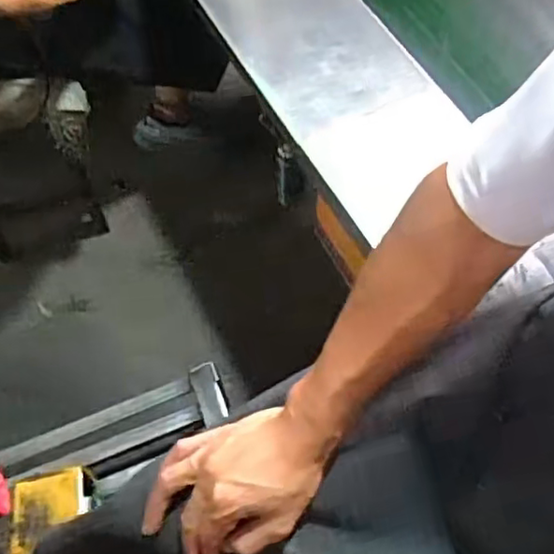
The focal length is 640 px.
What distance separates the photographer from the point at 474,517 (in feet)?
1.830

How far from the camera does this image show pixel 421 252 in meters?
0.438

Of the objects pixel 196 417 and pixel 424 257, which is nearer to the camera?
pixel 424 257

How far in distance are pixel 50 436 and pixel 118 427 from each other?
0.360 feet

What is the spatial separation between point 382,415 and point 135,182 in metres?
1.169

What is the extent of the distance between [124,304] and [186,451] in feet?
3.292

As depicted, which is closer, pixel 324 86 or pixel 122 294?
pixel 324 86

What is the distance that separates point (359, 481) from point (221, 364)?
2.980ft

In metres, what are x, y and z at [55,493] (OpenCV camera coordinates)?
(-0.309, 0.302, 0.959)

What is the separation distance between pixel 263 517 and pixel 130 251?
1091mm

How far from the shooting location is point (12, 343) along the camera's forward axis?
145.0 cm

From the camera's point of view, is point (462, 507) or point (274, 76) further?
point (274, 76)

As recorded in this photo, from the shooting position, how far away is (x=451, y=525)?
22.01 inches

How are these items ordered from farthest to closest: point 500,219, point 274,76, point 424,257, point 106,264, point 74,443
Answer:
1. point 106,264
2. point 74,443
3. point 274,76
4. point 424,257
5. point 500,219

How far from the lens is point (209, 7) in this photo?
2.845 feet

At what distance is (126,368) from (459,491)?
1.069 meters

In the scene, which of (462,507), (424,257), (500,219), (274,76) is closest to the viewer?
(500,219)

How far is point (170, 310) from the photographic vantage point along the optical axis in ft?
5.104

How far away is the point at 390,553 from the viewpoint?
0.561 meters

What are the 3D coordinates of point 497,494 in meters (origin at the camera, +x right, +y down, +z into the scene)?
(0.190, 0.187, 0.554)

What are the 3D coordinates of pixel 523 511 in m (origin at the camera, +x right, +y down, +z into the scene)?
(0.212, 0.200, 0.551)

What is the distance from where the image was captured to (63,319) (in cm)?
149.5

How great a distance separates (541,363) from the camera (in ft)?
1.750
